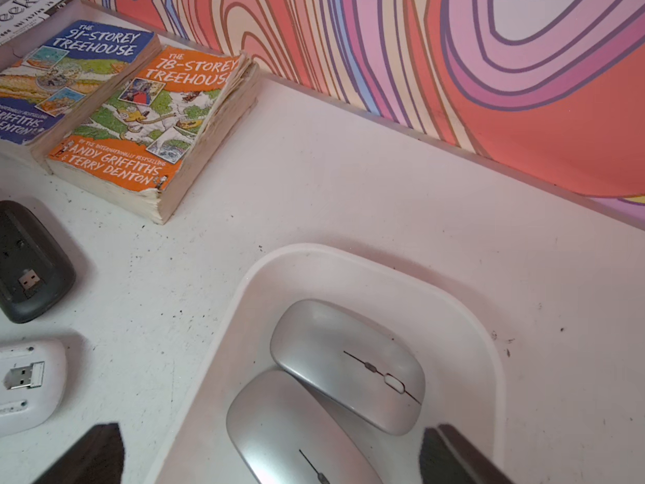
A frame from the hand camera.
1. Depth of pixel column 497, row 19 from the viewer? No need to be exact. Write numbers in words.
thirty-five centimetres
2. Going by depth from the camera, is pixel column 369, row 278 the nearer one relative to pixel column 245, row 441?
no
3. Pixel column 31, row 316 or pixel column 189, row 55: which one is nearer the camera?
pixel column 31, row 316
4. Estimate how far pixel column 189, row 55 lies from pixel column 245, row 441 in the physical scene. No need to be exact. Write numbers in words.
thirty-eight centimetres
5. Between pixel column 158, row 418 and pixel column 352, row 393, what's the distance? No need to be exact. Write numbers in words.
thirteen centimetres
